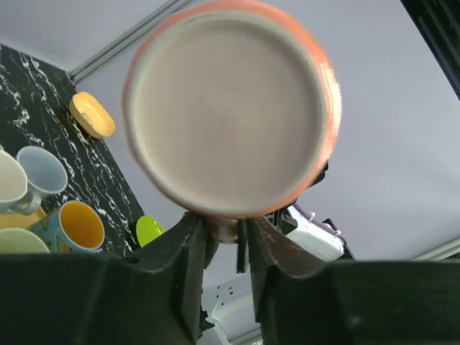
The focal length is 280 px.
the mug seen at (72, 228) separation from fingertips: 421 mm
